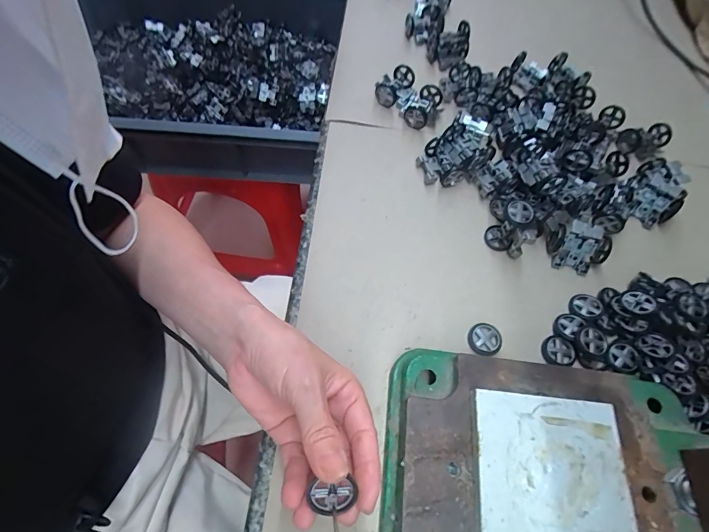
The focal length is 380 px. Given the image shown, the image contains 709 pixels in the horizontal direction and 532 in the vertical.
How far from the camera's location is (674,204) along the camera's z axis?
38.1cm

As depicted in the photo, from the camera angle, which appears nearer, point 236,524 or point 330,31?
point 236,524

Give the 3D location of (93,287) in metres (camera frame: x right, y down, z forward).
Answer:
(-0.244, 0.020, 0.352)

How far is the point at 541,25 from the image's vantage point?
0.738 meters

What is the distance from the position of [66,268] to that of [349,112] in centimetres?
32.6

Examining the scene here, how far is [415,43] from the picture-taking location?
507 millimetres

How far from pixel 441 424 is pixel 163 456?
27.2 centimetres

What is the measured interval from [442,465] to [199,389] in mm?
298

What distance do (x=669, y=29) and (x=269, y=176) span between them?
0.665 metres

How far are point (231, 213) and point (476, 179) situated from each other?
0.547 m

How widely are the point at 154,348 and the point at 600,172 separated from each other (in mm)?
497

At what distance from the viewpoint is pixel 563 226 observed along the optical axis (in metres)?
0.350

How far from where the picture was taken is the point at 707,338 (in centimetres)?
32.9

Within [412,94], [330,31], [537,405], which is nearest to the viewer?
[537,405]

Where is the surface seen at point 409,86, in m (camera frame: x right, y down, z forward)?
(0.067, -0.216, 0.455)

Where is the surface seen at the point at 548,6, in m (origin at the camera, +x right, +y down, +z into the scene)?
(0.350, -0.468, 0.682)

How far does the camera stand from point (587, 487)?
23.1 centimetres

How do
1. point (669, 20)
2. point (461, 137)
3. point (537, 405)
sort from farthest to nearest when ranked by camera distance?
point (669, 20)
point (461, 137)
point (537, 405)

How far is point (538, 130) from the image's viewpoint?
40.4cm

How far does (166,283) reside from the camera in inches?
11.80

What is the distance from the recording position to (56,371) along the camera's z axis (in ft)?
1.090

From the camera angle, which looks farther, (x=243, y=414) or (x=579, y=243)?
(x=243, y=414)

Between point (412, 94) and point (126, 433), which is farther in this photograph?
point (412, 94)
